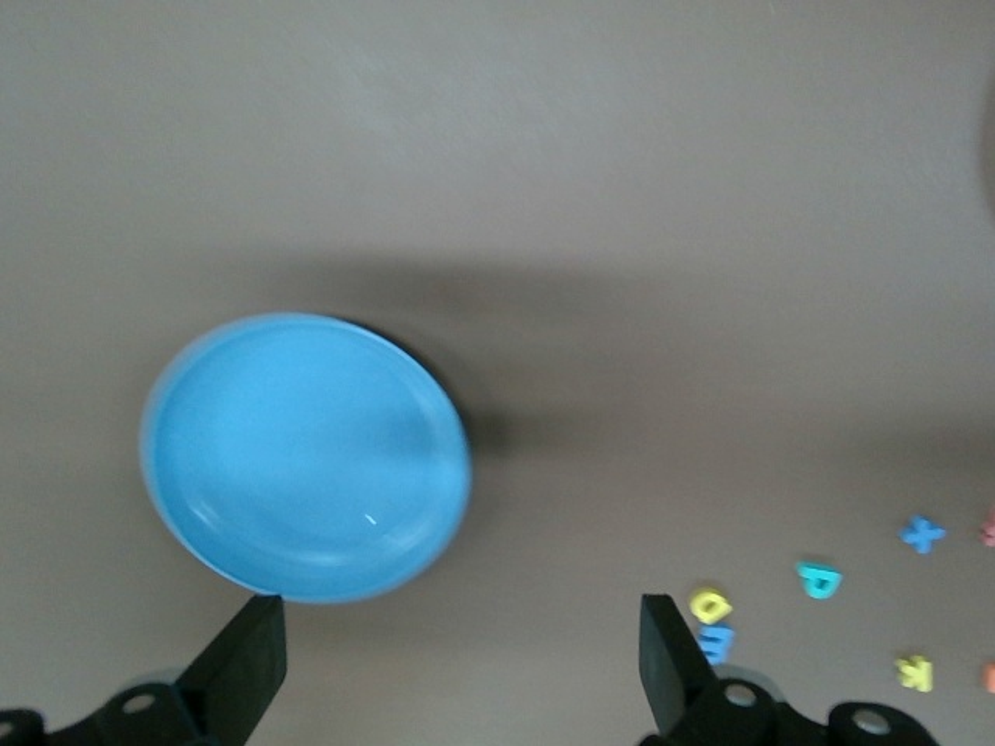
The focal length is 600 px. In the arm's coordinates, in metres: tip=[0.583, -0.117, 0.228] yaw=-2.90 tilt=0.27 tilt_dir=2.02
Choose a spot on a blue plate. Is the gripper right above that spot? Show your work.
Blue plate: at (305, 451)
Going straight down, the gripper lands at: (464, 350)
Offset right in the image ≈ -0.107 m
Offset up in the image ≈ -0.062 m
Image right, in the arm's axes = (cos(yaw), sin(yaw)) = (cos(-2.90), sin(-2.90)) = (-0.971, -0.239)
Image up, in the arm's axes = (-sin(yaw), cos(yaw)) = (0.239, -0.971)
Move = offset right * image right + offset up * image up = -0.107 * (-0.971, -0.239) + (-0.062) * (0.239, -0.971) = (0.089, 0.086) m
Goal = tip + move = (0.583, -0.117) + (0.089, 0.086) = (0.672, -0.031) m
Length of the move = sqrt(0.089^2 + 0.086^2) = 0.124 m
Lined up (within 0.02 m)? 0.124 >= 0.02, so no
